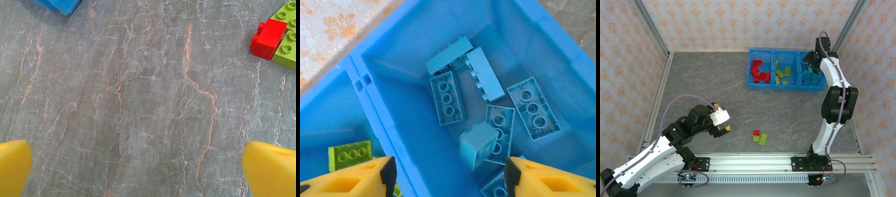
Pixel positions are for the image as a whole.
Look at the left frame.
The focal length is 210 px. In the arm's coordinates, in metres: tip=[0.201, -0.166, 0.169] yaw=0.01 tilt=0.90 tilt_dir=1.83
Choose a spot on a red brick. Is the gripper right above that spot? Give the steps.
Red brick: at (267, 38)
Spot straight below the gripper: (183, 159)
Offset right in the picture ≈ 0.102 m
Offset up in the picture ≈ 0.114 m
Picture right, in the arm's axes = (cos(yaw), sin(yaw)) = (cos(0.01), sin(0.01)) = (1.000, 0.010)
Picture up, in the arm's axes = (-sin(yaw), cos(yaw)) = (-0.010, 1.000)
Move = offset right * picture right + offset up * picture up = 0.102 * (1.000, 0.010) + 0.114 * (-0.010, 1.000) = (0.101, 0.115) m
Target = tip + move = (0.201, -0.166) + (0.101, 0.115) = (0.302, -0.051) m
Length of the move = sqrt(0.101^2 + 0.115^2) = 0.153 m
Lined up (within 0.02 m)? 0.153 >= 0.02, so no
